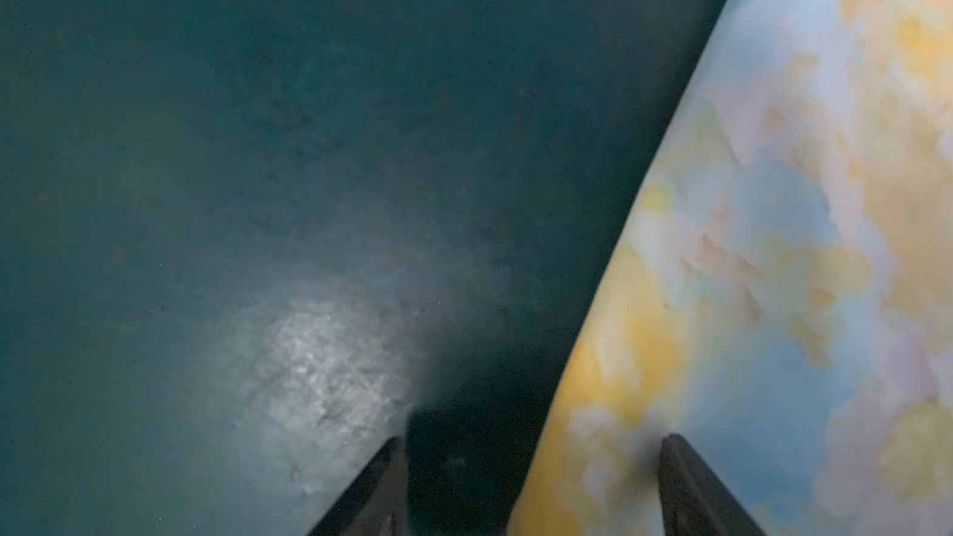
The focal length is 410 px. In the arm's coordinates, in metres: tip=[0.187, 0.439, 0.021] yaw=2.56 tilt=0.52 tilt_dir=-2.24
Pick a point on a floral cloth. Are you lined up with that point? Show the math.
Floral cloth: pixel (845, 316)
Where the gripper would land: (523, 445)
Gap right in the image ≈ 0.081 m
Gap up in the image ≈ 0.030 m
Image right, in the arm's axes = (cos(yaw), sin(yaw)) = (cos(2.56), sin(2.56)) = (-0.836, 0.549)
Image up, in the arm's axes = (-sin(yaw), cos(yaw)) = (-0.549, -0.836)
Move = gap right × image right + gap up × image up = 0.081 × (-0.836, 0.549) + 0.030 × (-0.549, -0.836) = (-0.084, 0.019) m
New position = tip + move = (0.187, 0.439) + (-0.084, 0.019) = (0.103, 0.458) m
Length of the move = √((-0.084)² + 0.019²) = 0.086 m
Lined up (within 0.02 m)? 0.086 ≥ 0.02, so no
